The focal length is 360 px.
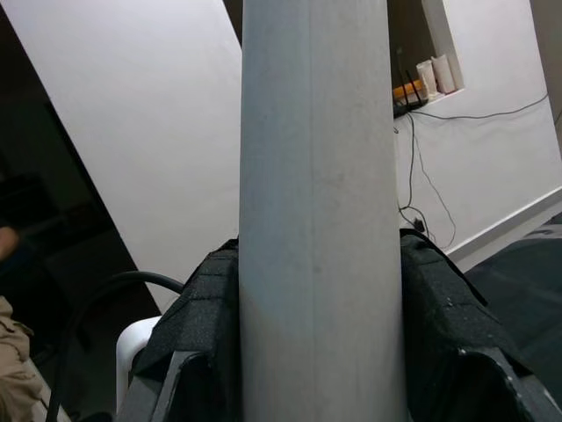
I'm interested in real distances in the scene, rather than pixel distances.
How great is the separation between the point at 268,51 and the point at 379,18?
2.5 cm

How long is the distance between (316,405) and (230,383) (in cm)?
1.6

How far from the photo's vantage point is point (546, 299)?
1.370 ft

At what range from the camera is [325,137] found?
6.9 cm

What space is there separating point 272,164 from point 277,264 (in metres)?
0.020

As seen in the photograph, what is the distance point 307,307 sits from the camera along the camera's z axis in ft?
0.220

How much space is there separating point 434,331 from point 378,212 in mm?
24

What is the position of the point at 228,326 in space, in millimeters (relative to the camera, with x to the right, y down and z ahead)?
(-10, 23, 70)

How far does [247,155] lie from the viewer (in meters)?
0.077

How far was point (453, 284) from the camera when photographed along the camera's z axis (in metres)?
0.071

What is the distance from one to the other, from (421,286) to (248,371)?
1.53 inches

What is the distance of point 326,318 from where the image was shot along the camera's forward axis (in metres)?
0.067

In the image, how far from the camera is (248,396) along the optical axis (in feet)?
0.237

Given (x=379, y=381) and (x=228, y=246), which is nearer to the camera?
(x=379, y=381)

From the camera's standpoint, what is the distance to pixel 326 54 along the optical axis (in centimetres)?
7.0

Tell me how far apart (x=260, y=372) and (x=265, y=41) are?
2.63 inches

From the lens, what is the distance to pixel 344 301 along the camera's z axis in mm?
67

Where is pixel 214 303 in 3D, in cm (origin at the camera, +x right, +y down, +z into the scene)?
(-1.2, 1.8, 6.9)

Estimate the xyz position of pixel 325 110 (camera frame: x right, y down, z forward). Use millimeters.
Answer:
(9, -19, 69)
